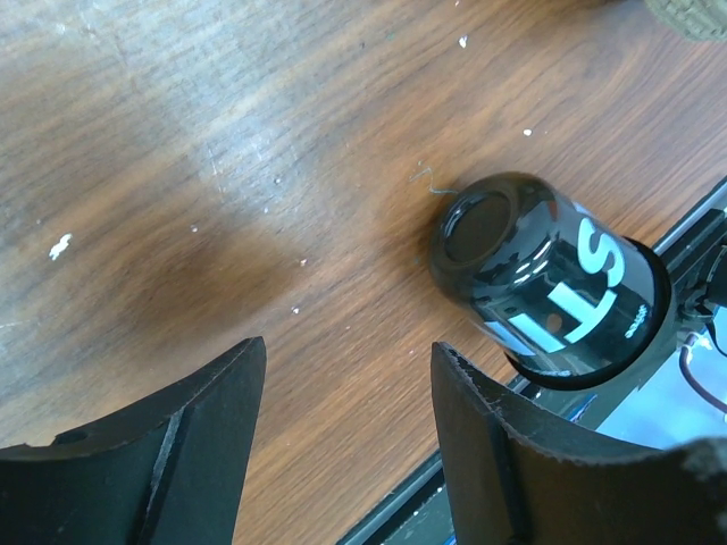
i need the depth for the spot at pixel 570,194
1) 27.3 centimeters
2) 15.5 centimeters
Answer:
1)
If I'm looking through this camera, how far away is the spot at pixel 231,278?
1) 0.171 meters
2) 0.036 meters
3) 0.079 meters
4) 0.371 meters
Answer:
1)
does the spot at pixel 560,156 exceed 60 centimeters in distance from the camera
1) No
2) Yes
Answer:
1)
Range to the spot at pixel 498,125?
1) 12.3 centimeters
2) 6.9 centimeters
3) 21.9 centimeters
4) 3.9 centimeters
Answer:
3)
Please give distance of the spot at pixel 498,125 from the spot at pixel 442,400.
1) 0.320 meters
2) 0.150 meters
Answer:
2)
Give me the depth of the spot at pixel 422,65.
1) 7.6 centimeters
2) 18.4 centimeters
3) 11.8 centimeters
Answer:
2)
